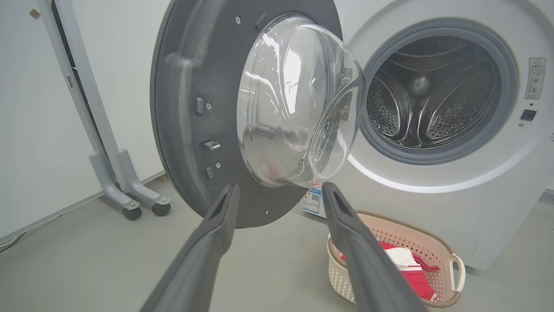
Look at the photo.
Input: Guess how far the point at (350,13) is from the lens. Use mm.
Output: About 466 millimetres.
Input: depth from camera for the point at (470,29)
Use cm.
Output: Somewhere near 40.4 centimetres.
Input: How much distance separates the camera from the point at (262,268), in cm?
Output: Its depth is about 52.2 centimetres.
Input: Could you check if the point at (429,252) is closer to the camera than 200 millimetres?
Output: nope
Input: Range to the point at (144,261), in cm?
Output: Looks like 47.8 centimetres.
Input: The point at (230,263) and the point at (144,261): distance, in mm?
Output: That's roughly 197 millimetres.
